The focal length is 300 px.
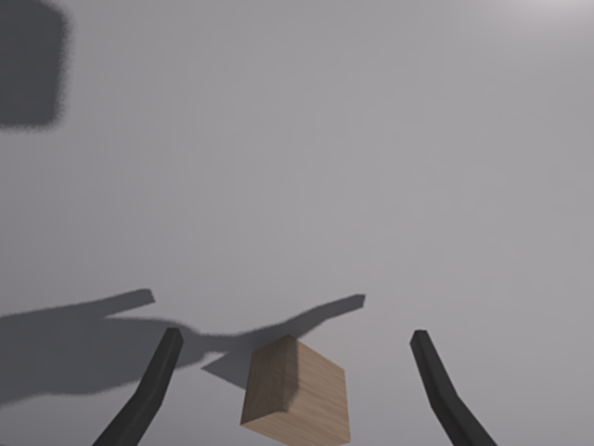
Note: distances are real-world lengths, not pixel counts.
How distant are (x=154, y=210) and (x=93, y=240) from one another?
0.037 m

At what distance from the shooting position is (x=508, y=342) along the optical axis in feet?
0.545

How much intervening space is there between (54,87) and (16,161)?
0.038m

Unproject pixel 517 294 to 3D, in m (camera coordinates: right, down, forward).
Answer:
(0.106, 0.034, 0.142)

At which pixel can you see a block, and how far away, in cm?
(296,396), 14.9 cm

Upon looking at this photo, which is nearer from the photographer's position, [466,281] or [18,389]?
[466,281]

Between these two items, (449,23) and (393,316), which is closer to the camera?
(449,23)

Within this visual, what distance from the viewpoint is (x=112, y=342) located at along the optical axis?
0.183m

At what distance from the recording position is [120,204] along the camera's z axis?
120mm

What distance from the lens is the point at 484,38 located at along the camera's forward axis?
0.266 feet

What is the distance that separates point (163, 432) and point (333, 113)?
319 millimetres

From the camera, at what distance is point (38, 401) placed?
242 mm

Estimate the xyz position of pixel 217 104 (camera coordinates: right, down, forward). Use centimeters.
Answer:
(-2.5, -3.8, 9.4)

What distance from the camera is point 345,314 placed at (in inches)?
6.17

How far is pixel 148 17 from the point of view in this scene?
0.266ft

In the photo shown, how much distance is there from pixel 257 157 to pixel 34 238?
11.2 centimetres

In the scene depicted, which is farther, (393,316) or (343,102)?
(393,316)

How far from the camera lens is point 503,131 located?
0.096 metres
